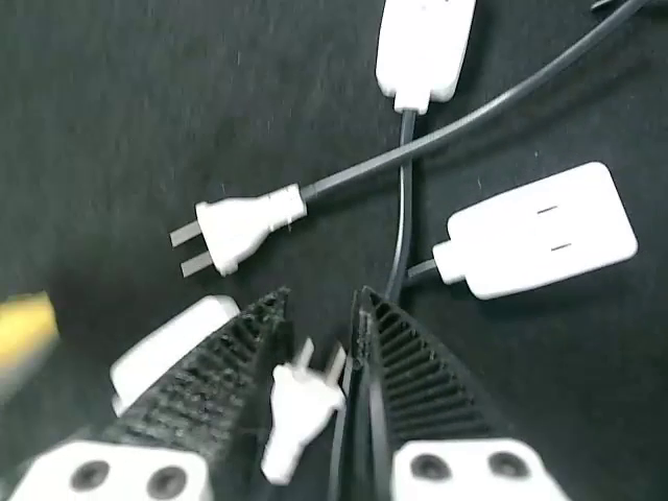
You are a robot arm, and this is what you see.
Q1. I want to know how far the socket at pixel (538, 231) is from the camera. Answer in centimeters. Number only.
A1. 13.9

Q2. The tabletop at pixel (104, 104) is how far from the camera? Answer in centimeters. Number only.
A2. 20.3

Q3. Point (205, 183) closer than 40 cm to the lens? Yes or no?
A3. yes

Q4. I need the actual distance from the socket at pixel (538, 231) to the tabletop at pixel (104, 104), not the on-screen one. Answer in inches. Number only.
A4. 7.0

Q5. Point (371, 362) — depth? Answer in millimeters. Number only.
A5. 105

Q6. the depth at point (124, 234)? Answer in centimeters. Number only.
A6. 19.5

